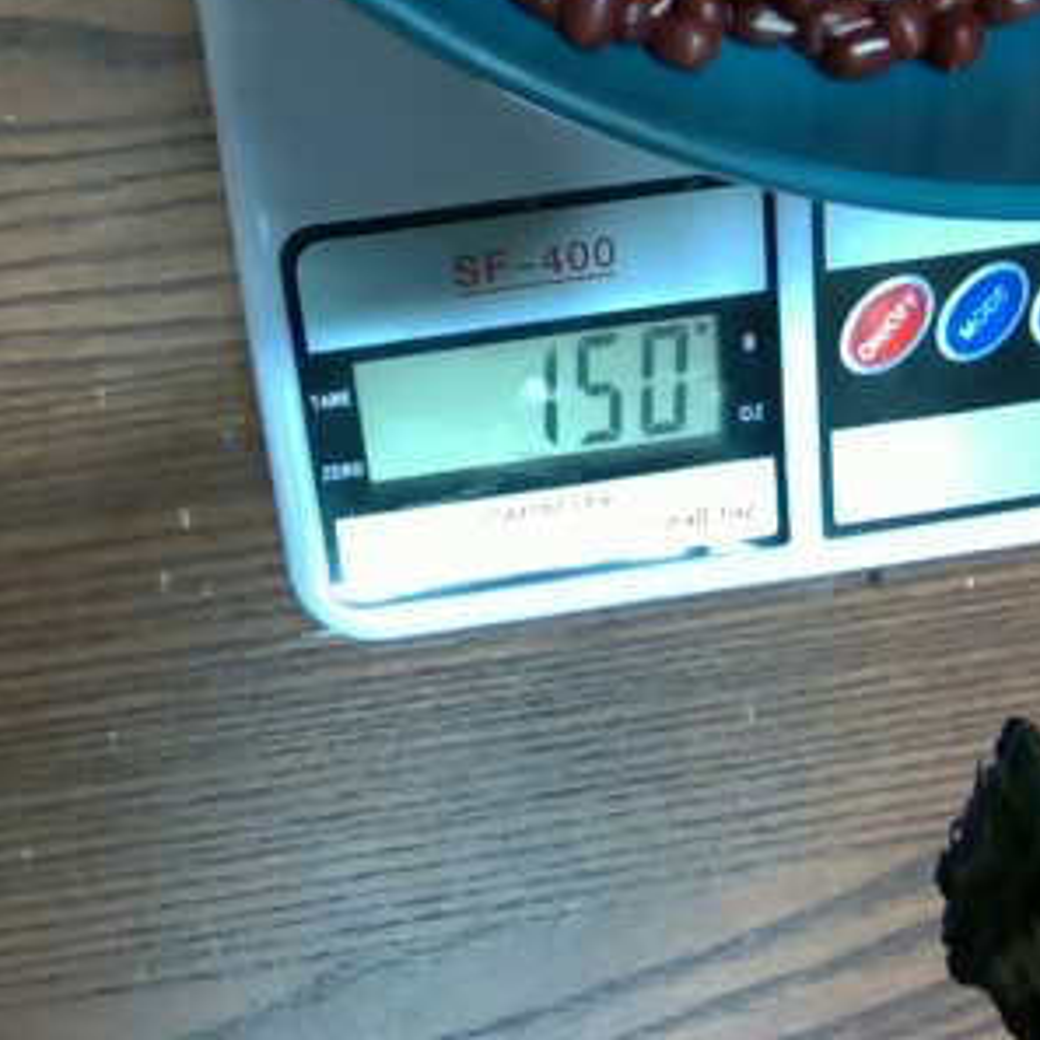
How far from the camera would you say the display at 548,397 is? 0.162 m
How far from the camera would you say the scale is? 0.163 m
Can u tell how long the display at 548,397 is 0.052 m
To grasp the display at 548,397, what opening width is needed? 0.018 m
